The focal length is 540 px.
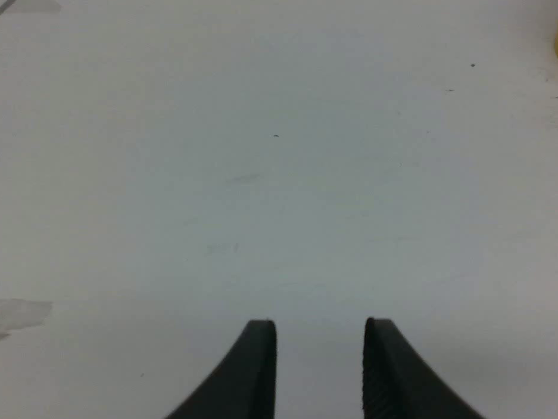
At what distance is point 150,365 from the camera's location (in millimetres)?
242

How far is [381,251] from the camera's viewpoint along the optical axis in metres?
0.290

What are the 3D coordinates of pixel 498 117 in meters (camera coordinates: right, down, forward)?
(0.158, -0.067, 0.384)

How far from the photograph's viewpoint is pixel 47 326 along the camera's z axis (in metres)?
0.258

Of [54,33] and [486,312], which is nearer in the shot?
[486,312]

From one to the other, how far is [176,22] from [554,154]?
1.100ft

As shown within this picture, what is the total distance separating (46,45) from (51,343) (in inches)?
11.85

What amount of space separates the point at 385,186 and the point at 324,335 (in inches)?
4.54

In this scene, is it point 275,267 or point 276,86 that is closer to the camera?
point 275,267

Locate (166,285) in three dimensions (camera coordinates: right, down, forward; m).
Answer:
(-0.057, 0.039, 0.275)

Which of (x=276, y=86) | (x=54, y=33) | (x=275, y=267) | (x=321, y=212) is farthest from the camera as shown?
(x=54, y=33)

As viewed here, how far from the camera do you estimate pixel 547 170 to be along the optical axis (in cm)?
33.9

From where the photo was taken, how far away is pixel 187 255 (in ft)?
0.949

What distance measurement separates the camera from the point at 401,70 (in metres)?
0.433

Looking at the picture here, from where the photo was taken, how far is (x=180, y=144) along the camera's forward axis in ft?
1.183

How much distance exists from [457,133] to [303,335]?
19.7 centimetres

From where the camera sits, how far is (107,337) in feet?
0.831

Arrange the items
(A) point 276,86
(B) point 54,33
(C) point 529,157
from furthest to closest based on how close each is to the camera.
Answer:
1. (B) point 54,33
2. (A) point 276,86
3. (C) point 529,157

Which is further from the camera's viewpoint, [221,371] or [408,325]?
[408,325]

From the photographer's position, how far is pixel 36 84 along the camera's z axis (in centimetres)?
41.6

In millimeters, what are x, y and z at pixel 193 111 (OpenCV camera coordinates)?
(-61, -71, 390)

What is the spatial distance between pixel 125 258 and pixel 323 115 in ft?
0.575

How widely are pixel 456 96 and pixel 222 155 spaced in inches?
7.28
